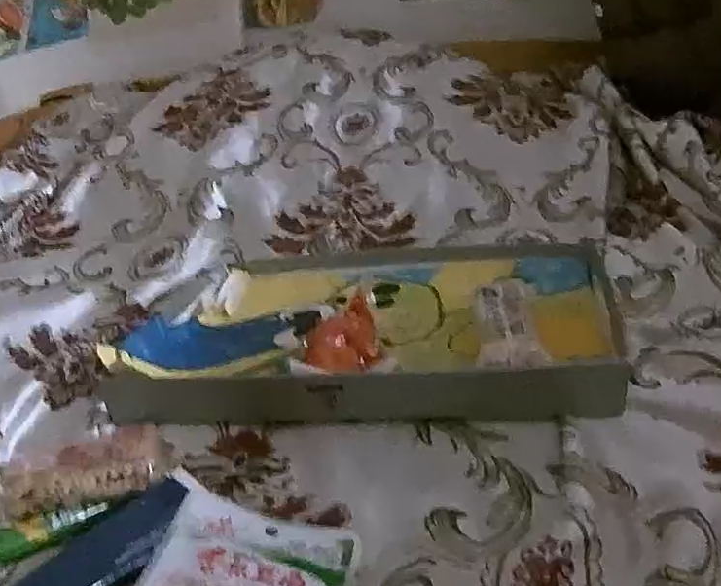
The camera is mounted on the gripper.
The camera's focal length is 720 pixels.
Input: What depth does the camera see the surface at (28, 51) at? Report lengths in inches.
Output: Looks like 52.2 inches.
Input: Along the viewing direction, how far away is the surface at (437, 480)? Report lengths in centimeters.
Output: Estimated at 40.6 centimeters.
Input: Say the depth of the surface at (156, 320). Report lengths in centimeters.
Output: Roughly 57.9 centimeters from the viewpoint.
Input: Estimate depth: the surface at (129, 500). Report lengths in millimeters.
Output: The camera is 371 millimeters from the surface at (129, 500).
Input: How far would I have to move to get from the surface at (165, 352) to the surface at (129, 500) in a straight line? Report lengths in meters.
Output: approx 0.205 meters
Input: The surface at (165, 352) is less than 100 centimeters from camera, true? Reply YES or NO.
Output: YES
